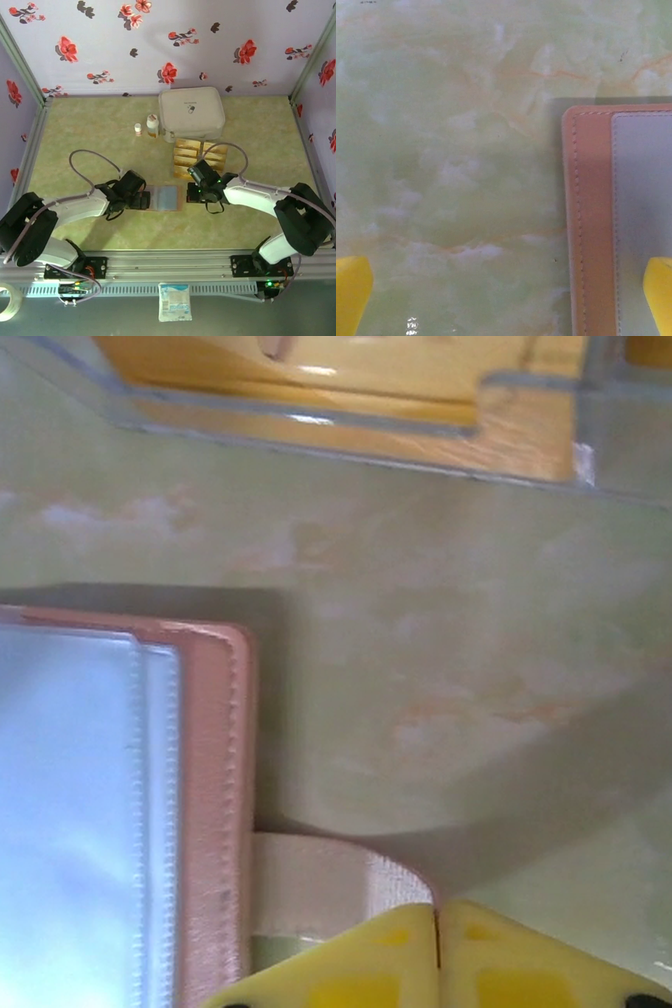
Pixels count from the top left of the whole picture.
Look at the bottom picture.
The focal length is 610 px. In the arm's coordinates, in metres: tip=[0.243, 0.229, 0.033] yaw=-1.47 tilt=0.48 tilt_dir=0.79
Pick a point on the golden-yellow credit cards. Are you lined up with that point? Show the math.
Golden-yellow credit cards: at (314, 369)
Going straight down, the gripper lands at: (471, 881)
Gap right in the picture ≈ -0.019 m
Gap up in the picture ≈ 0.088 m
Picture right, in the arm's axes = (cos(yaw), sin(yaw)) = (cos(-1.47), sin(-1.47)) = (0.101, -0.995)
Picture up, in the arm's axes = (-sin(yaw), cos(yaw)) = (0.995, 0.101)
Move = gap right × picture right + gap up × picture up = -0.019 × (0.101, -0.995) + 0.088 × (0.995, 0.101) = (0.086, 0.028) m
Goal = tip + move = (0.243, 0.229) + (0.086, 0.028) = (0.329, 0.257) m
Length of the move = √(0.086² + 0.028²) = 0.090 m
Lined up (within 0.02 m)? 0.090 ≥ 0.02, so no
